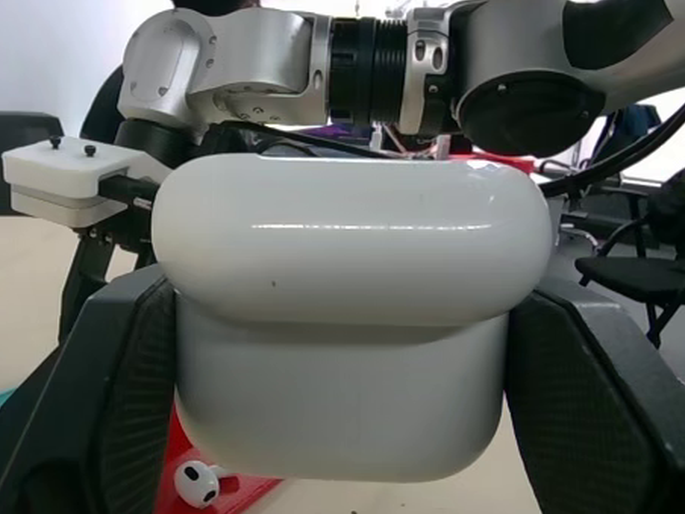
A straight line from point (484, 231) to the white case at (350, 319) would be 2.0cm long.
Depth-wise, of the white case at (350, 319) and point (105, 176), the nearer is the white case at (350, 319).
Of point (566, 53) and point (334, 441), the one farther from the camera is point (566, 53).
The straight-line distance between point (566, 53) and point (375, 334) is 25.3cm.
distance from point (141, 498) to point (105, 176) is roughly 18.8cm
